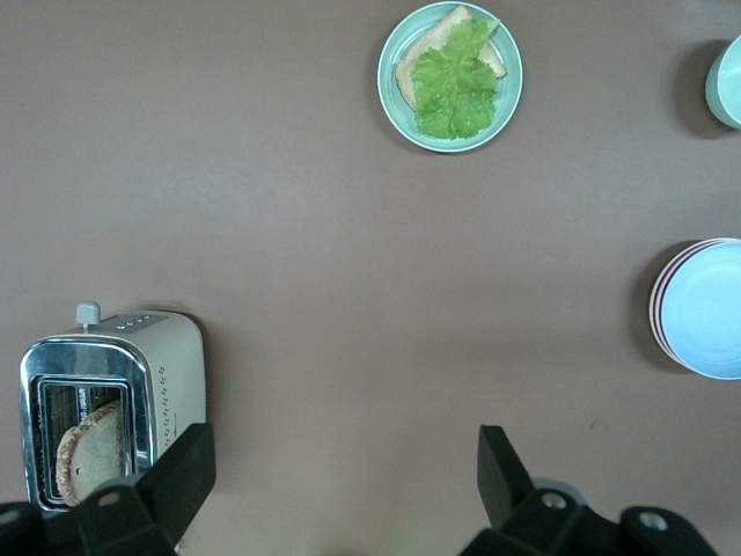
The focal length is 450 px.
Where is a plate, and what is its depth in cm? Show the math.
Pixel: (701, 304)
Edge pixels: (700, 251), (700, 373)
Size in the image = 373 - 251 = 122 px
True size ≈ 17.6 cm
Distance = focal length · true size / size in the image = 450 · 17.6 / 122 = 64.9 cm
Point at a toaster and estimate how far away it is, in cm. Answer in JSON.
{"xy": [137, 359], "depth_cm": 50.2}
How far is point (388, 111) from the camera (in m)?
0.61
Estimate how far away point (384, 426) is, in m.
0.69
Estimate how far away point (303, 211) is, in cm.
65.2
